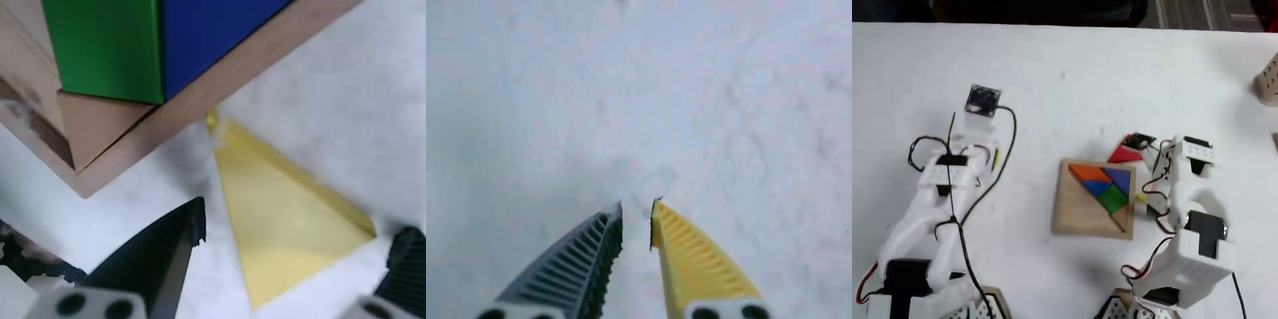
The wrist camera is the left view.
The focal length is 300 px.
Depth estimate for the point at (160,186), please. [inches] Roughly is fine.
Maybe 5 inches.

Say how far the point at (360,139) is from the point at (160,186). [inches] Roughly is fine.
That's roughly 3 inches.

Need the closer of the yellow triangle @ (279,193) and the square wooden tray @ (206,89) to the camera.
It's the square wooden tray.

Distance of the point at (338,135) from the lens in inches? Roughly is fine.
Its depth is about 4 inches.

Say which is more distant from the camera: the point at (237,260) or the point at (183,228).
The point at (237,260) is more distant.

